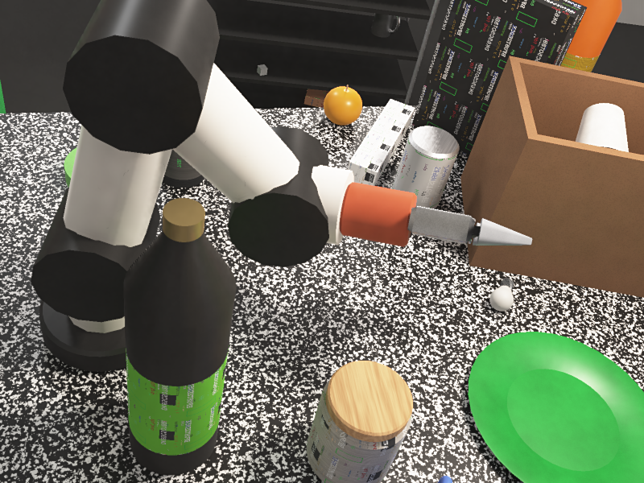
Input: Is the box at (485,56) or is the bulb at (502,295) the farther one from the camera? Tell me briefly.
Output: The box, by depth.
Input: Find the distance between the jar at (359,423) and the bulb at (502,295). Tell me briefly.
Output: Straight line: 13.7 inches.
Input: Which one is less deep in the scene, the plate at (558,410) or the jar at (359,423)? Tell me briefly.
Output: The jar, by the look of it.
